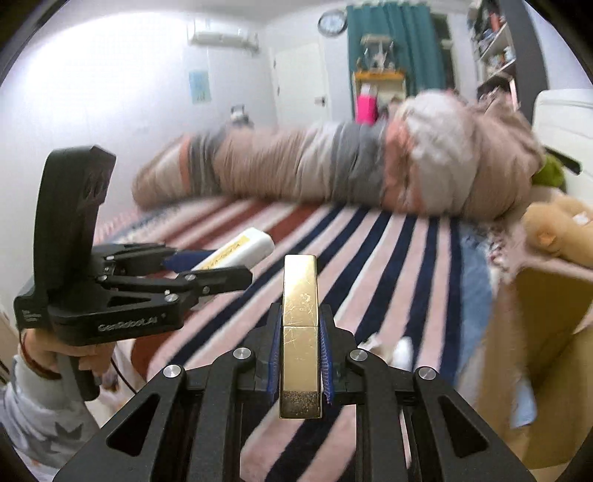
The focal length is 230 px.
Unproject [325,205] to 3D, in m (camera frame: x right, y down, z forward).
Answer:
(0.088, -0.142, 0.674)

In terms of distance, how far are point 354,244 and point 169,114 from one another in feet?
8.060

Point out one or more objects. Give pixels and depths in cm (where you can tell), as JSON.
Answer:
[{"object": "white case", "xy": [241, 248], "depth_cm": 15.1}, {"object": "gold rectangular case", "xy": [300, 334], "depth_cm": 10.3}, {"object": "tan plush toy", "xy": [559, 230]}, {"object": "open cardboard box", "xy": [537, 334]}]

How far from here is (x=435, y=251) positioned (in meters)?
0.429

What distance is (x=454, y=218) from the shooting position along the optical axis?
542mm

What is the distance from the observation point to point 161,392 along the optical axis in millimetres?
54

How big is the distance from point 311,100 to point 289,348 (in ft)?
11.374

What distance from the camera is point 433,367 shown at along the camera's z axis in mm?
226

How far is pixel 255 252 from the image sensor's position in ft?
0.517

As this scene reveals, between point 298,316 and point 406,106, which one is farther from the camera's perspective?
point 406,106

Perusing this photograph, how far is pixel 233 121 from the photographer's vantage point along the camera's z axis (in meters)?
2.205

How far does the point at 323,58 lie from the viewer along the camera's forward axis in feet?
7.423

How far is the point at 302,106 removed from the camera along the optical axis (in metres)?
2.862

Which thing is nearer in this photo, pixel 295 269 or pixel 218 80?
pixel 295 269

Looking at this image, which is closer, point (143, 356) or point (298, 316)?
point (298, 316)

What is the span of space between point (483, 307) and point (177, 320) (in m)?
0.418

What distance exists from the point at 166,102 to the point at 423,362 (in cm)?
274.7

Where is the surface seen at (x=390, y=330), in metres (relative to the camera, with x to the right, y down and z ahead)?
(0.134, 0.109, 0.290)
